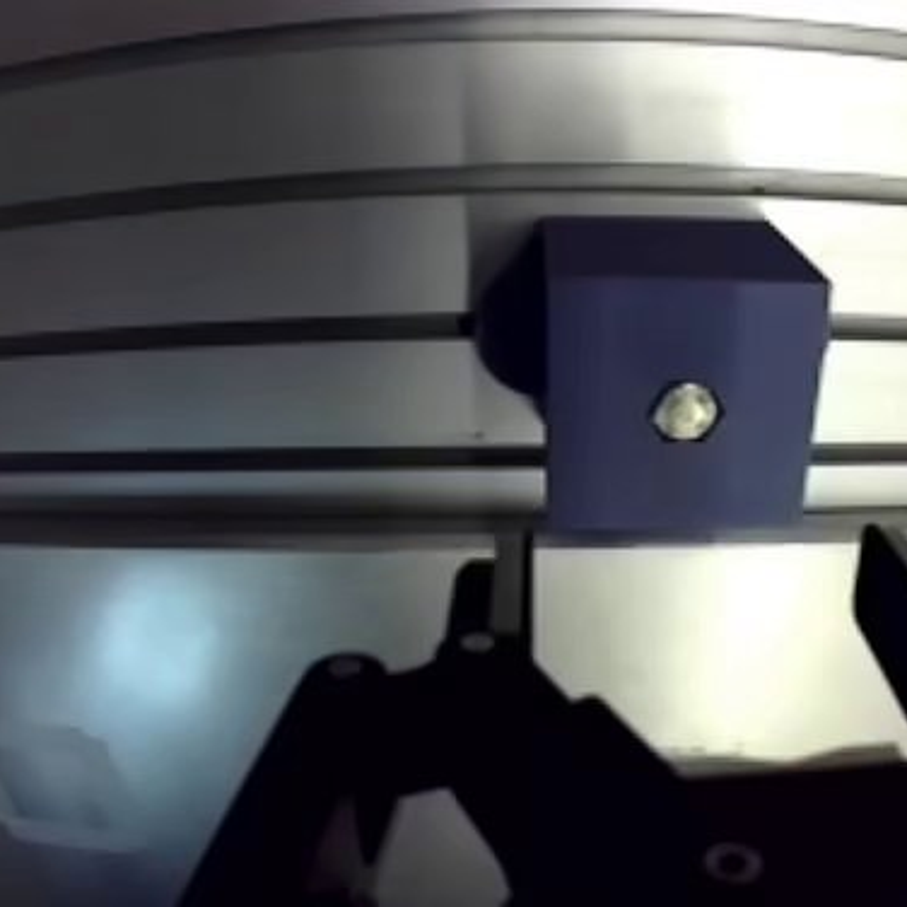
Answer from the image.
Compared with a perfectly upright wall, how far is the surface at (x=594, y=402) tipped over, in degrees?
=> about 89 deg
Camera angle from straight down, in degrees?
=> about 26 deg
